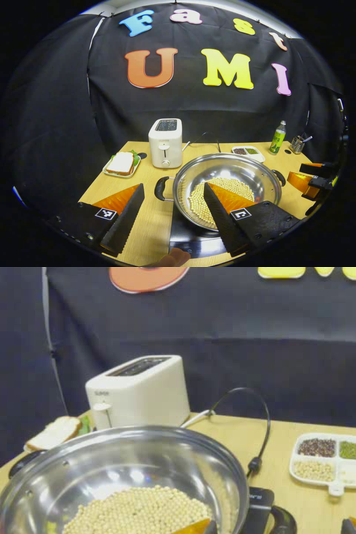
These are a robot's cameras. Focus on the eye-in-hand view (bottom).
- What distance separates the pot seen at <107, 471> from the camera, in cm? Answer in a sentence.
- In this image, the depth of the pot seen at <107, 471> is roughly 39cm.
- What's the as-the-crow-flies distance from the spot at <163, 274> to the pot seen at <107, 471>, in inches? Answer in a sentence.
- Measured in 3D, the distance from the spot at <163, 274> to the pot seen at <107, 471> is 23in.
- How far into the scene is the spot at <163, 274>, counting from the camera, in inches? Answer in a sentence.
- The spot at <163, 274> appears at a camera distance of 28in.
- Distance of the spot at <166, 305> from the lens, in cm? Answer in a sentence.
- The distance between the lens and the spot at <166, 305> is 75cm.
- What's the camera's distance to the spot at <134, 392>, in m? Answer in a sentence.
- From the lens, the spot at <134, 392> is about 0.49m away.
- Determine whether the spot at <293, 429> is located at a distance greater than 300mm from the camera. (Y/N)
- Y
